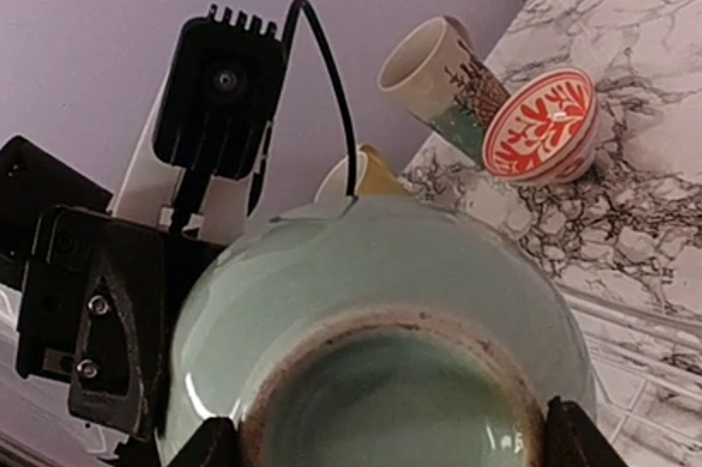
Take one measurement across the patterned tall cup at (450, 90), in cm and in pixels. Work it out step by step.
Physical span ≈ 8.3 cm
Opposite edges: (425, 124), (477, 54)
Apparent span = √((477 - 425)² + (124 - 54)²) = 87 px
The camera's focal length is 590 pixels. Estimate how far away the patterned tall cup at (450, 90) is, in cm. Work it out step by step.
Distance from the camera = focal length · physical span / apparent span = 590 · 8.3 / 87 = 56.3 cm
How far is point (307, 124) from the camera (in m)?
0.77
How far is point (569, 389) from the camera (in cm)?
10.5
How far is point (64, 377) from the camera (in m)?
0.18
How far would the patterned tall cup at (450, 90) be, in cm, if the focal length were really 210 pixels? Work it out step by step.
Distance from the camera = focal length · physical span / apparent span = 210 · 8.3 / 87 = 20.0 cm
